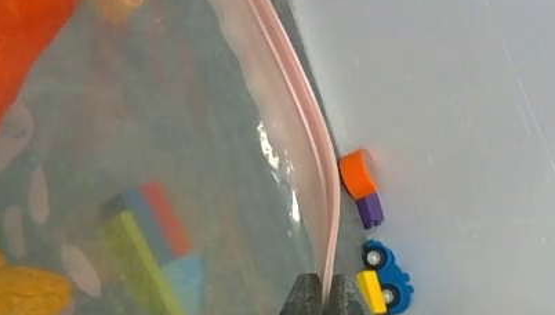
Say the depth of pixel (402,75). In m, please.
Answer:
Its depth is about 0.76 m.
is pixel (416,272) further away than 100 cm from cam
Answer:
no
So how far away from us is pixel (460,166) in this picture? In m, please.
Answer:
About 0.70 m.
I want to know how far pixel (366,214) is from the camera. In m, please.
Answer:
Its depth is about 0.74 m.
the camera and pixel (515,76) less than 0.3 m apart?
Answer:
no
